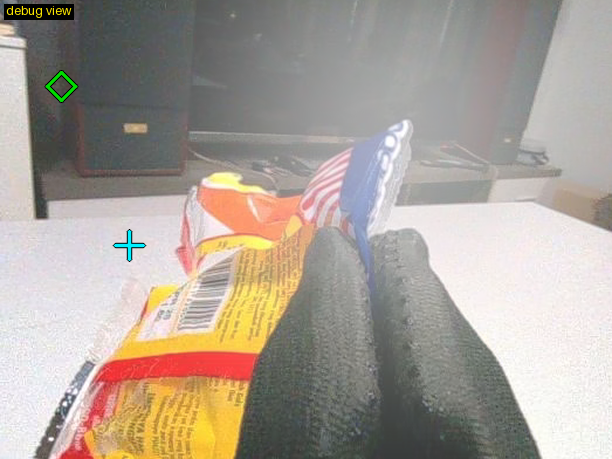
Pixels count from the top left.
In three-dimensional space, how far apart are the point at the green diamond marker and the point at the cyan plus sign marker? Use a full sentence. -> The distance of the point at the green diamond marker from the point at the cyan plus sign marker is about 28.5 inches.
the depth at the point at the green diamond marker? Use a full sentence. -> From the viewpoint of this photo, the point at the green diamond marker is 41.2 inches away.
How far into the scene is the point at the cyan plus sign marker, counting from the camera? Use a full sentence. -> The estimated depth of the point at the cyan plus sign marker from the camera is 20.0 inches.
